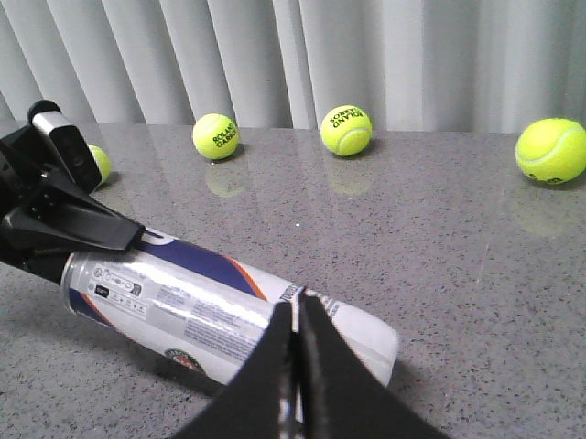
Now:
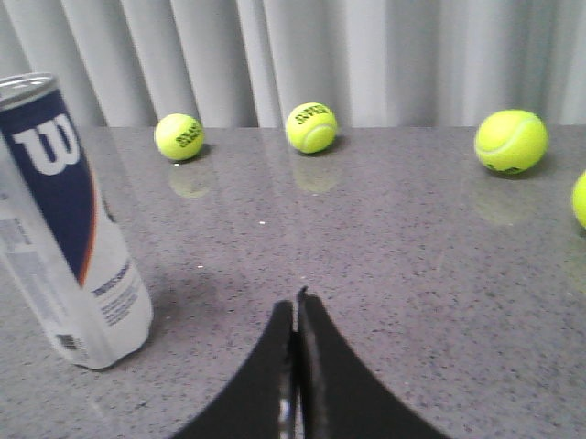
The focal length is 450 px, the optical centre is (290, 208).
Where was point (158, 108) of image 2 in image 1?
[196, 108]
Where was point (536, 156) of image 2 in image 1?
[579, 167]
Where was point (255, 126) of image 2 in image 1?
[290, 127]
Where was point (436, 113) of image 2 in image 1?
[474, 119]
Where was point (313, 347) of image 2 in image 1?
on the gripper
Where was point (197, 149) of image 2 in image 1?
[233, 149]
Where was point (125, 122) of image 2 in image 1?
[163, 120]
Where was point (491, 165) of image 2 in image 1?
[532, 175]
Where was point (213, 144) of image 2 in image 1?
[249, 144]
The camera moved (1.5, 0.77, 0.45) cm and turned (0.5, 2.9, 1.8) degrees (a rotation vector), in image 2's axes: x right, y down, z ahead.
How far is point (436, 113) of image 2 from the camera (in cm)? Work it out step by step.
Same point in image 1: (474, 119)
Lens distortion: small
Without the rotation = (474, 119) rotated by (-0.5, -2.9, -1.8) degrees = (445, 119)
Parallax in x = 445 - 436 = 9 px, too small to triangulate
Depth ≈ 66.1 cm
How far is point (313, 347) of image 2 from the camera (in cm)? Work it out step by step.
Same point in image 1: it moves with the camera, so can't triangulate
Depth ≈ 8.7 cm
